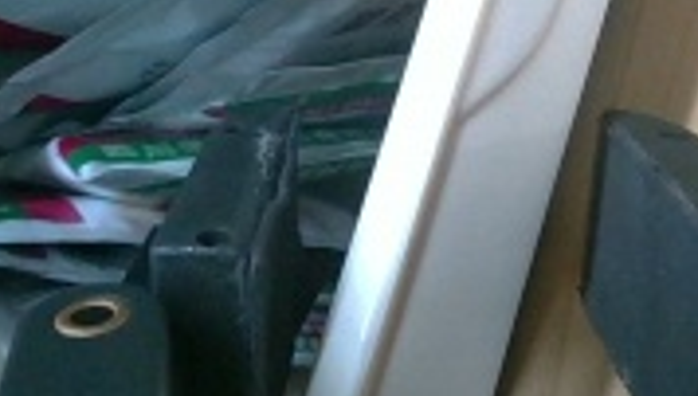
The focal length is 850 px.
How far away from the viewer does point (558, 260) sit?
134mm

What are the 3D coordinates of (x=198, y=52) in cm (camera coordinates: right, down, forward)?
(-2.6, -2.5, 14.5)

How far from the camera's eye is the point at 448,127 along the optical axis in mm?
82

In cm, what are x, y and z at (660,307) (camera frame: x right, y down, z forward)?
(3.0, 1.0, 8.2)

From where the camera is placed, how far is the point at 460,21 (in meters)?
0.081

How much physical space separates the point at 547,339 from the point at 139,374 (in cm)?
8.7

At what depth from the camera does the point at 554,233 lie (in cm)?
13.2

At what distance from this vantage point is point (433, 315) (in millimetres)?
88

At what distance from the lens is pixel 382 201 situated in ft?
0.276

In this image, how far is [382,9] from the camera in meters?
0.142

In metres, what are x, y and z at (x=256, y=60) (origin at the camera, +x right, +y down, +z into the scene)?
(-0.015, -0.023, 0.141)

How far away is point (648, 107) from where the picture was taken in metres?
0.132

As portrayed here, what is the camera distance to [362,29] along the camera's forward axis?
14.2 centimetres
